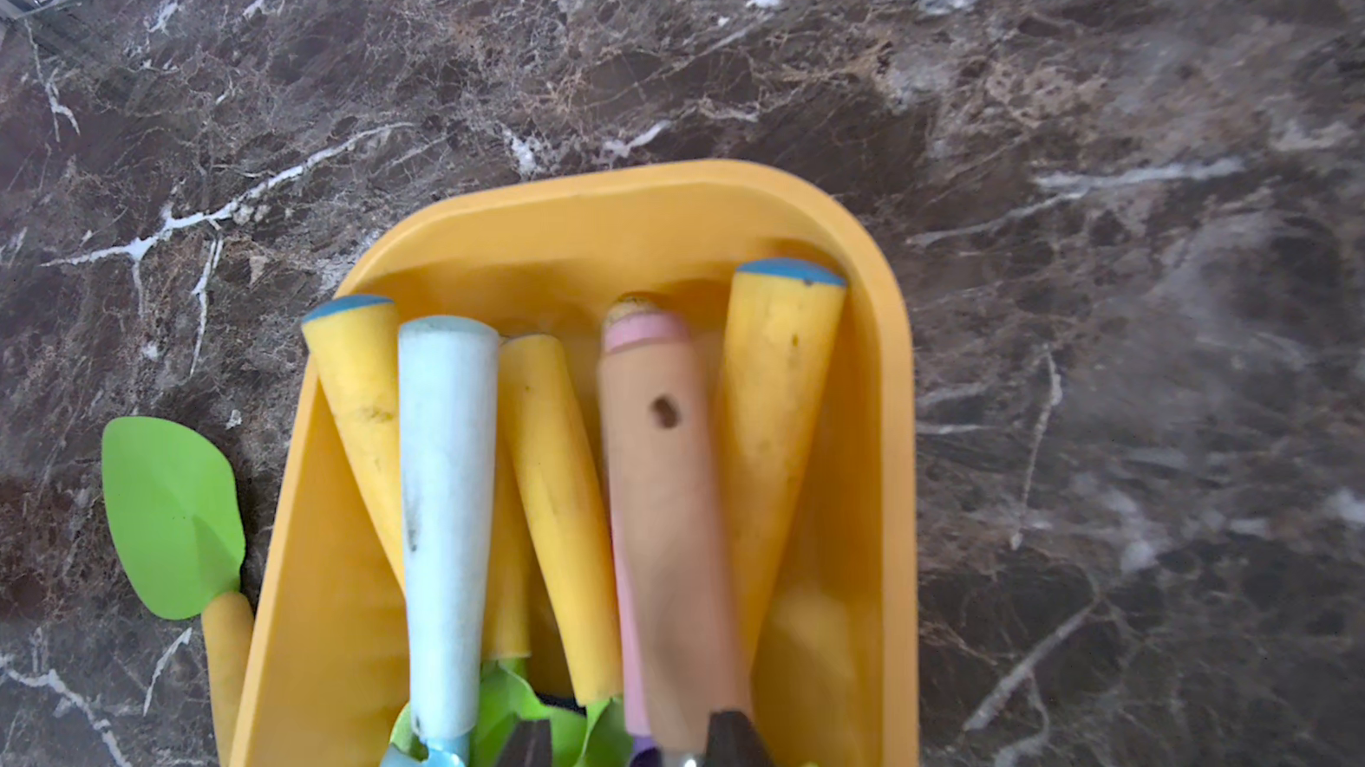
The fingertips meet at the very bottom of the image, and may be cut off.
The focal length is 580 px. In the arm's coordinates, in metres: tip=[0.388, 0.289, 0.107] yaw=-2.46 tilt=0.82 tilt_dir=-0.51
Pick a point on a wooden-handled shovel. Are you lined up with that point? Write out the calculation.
Wooden-handled shovel: at (668, 532)
Going straight down, the gripper lands at: (674, 720)
Offset right in the picture ≈ 0.001 m
Offset up in the picture ≈ 0.036 m
Picture right, in the arm's axes = (cos(yaw), sin(yaw)) = (cos(-2.46), sin(-2.46)) = (-0.777, -0.630)
Picture up, in the arm's axes = (-sin(yaw), cos(yaw)) = (0.630, -0.777)
Move = offset right × picture right + offset up × picture up = 0.001 × (-0.777, -0.630) + 0.036 × (0.630, -0.777) = (0.022, -0.029) m
Target = tip + move = (0.388, 0.289) + (0.022, -0.029) = (0.410, 0.260) m
Length of the move = √(0.022² + (-0.029)²) = 0.036 m
Lined up (within 0.02 m)? 0.036 ≥ 0.02, so no
